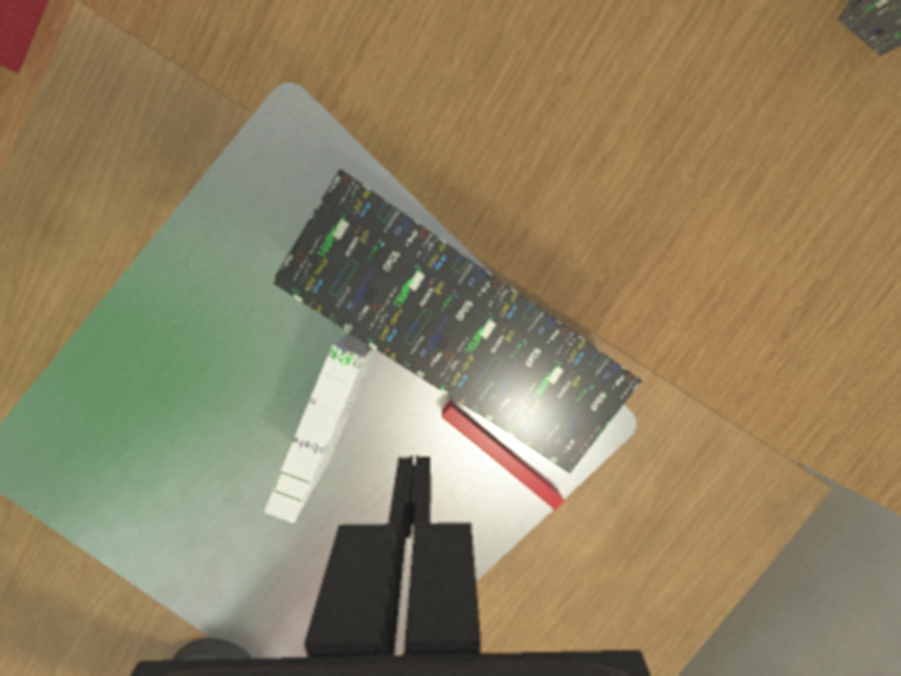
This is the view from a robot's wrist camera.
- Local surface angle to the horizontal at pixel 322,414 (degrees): 0
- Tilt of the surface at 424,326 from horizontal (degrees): 0
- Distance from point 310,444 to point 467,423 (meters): 0.132
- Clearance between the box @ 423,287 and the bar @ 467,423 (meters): 0.020
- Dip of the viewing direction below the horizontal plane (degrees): 80
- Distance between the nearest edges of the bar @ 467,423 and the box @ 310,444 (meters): 0.074
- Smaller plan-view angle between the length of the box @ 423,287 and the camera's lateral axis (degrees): 34
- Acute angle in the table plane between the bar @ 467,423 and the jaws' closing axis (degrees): 42
